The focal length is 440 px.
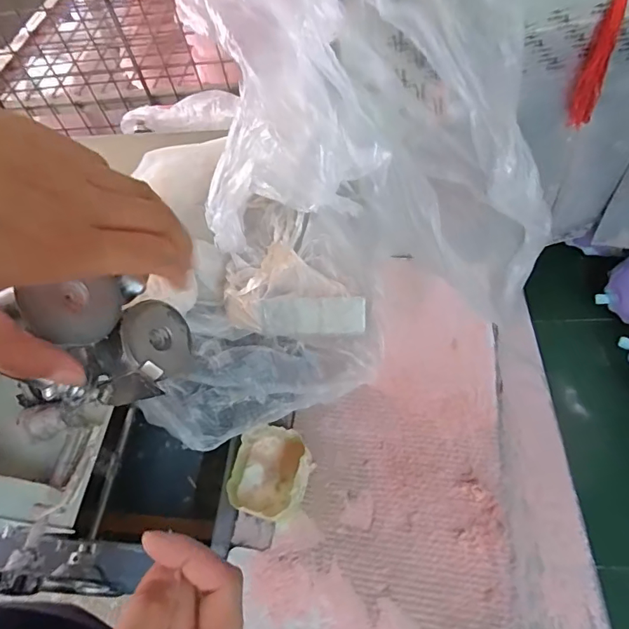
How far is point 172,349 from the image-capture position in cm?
26.1

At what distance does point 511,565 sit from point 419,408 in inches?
7.27

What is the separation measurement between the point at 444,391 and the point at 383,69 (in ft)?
1.212

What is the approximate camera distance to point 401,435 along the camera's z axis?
54.2 cm

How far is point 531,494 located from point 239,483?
1.093 ft

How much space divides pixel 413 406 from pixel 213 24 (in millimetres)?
451

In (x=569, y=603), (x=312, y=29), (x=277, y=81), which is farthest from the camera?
(x=569, y=603)

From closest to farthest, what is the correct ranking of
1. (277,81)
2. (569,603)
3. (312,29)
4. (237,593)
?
(237,593), (312,29), (277,81), (569,603)

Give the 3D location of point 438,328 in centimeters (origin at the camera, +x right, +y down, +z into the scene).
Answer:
(16.5, 1.8, 59.6)

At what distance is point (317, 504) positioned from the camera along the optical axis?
51.4cm

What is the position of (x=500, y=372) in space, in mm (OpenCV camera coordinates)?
(243, 76, 581)

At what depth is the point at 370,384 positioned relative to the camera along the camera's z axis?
0.575m

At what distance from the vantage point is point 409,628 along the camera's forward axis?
1.451 ft

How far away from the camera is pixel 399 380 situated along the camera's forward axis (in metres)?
0.574

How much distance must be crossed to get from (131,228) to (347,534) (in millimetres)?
420

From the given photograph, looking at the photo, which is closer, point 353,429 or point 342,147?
point 342,147

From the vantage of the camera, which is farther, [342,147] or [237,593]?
[342,147]

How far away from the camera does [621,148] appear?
1.647 ft

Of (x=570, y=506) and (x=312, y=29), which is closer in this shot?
(x=312, y=29)

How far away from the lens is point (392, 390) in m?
0.570

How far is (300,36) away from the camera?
31.6 cm

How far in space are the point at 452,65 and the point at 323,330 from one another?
0.790 feet

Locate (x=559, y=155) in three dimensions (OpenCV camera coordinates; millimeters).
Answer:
(272, -177, 495)
